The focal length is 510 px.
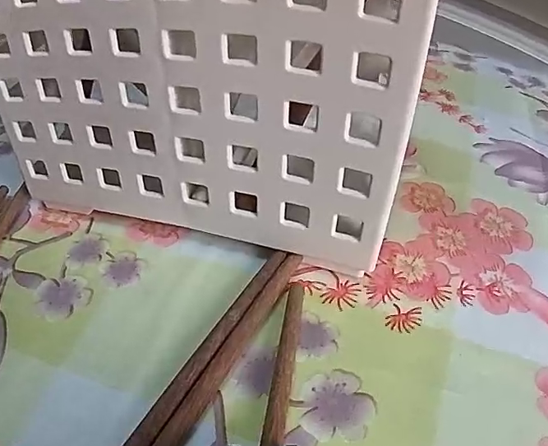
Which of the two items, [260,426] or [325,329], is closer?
[260,426]

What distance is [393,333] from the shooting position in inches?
6.19

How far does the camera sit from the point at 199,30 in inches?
5.06

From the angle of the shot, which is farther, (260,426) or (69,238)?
(69,238)

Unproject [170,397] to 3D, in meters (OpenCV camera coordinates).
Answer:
(-0.030, 0.049, 0.136)

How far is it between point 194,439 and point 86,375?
0.041 metres

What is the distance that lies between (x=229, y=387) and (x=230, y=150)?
7.1cm

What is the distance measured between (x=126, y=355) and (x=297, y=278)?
6.3 cm

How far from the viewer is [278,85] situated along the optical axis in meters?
0.133

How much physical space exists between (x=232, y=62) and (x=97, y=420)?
0.350ft

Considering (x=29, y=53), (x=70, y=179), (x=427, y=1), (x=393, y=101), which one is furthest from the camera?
(x=70, y=179)

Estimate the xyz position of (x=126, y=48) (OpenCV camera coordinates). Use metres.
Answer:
(-0.043, -0.054, 0.142)

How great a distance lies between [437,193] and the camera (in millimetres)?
214

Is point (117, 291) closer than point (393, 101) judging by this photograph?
No

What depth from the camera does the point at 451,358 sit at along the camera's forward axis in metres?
0.151

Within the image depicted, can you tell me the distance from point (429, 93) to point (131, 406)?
24.2 centimetres

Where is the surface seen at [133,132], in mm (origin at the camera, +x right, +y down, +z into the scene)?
(-45, -31, 161)

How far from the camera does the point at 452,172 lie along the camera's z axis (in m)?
0.227

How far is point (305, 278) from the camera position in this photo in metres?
0.173

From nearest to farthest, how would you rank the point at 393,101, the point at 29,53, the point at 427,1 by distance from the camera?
the point at 427,1 < the point at 393,101 < the point at 29,53

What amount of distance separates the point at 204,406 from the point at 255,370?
1.9 cm

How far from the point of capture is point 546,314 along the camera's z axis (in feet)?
0.545

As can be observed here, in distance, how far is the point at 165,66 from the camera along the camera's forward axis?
5.47 inches
